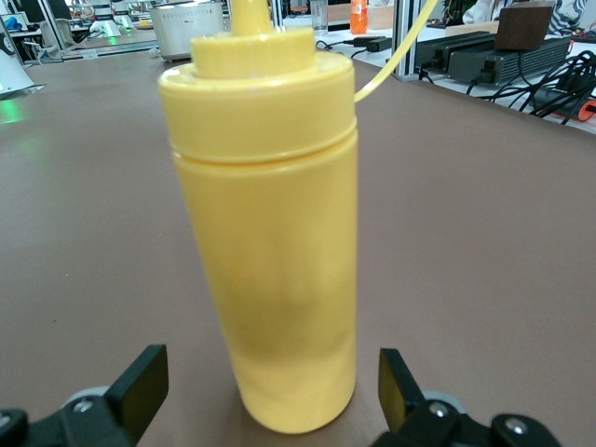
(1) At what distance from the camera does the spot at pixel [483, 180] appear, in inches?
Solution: 14.6
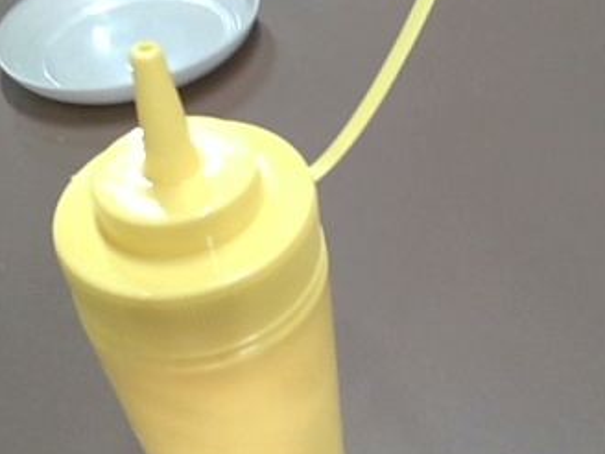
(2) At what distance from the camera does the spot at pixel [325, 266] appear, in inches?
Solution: 6.6
